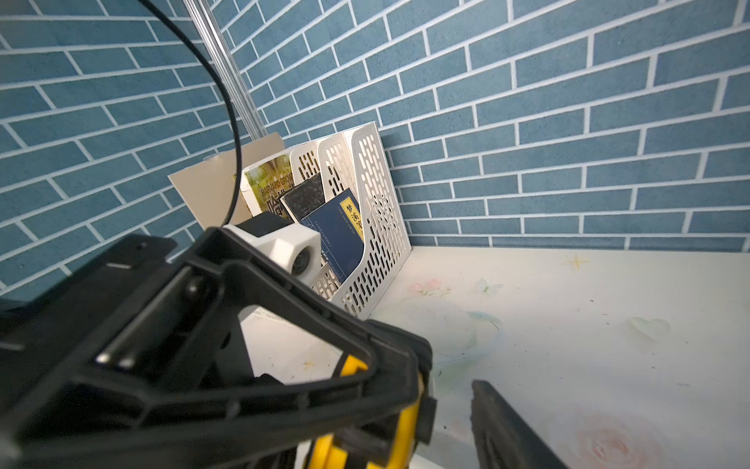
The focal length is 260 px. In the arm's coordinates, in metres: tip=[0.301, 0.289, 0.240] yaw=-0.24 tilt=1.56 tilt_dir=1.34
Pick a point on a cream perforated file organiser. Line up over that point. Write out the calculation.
Cream perforated file organiser: pixel (365, 211)
Going straight down, the gripper lands: below the picture
Offset right in the picture: about -0.052 m
Offset up in the picture: about 0.380 m
Picture right, in the arm's axes = (cos(yaw), sin(yaw)) = (cos(-0.24), sin(-0.24)) = (0.971, -0.238)
Picture up, in the arm's axes = (-sin(yaw), cos(yaw)) = (0.238, 0.971)
Move = offset right * picture right + offset up * picture up = -0.052 * (0.971, -0.238) + 0.380 * (0.238, 0.971) = (0.040, 0.381) m
Target = tip + move = (0.301, 0.289) + (0.040, 0.381) = (0.341, 0.670) m
Length of the move = sqrt(0.040^2 + 0.381^2) = 0.383 m
Already lined up (within 0.02 m)? 0.383 >= 0.02, so no
